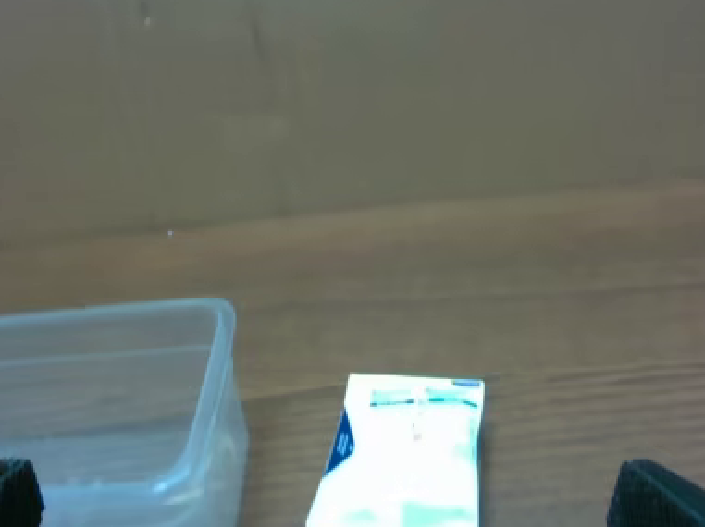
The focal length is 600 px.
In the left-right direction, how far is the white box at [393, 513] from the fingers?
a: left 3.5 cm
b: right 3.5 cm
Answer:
b
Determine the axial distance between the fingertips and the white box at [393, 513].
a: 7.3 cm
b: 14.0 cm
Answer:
b
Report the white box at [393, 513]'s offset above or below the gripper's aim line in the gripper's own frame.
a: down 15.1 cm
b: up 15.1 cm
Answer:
a
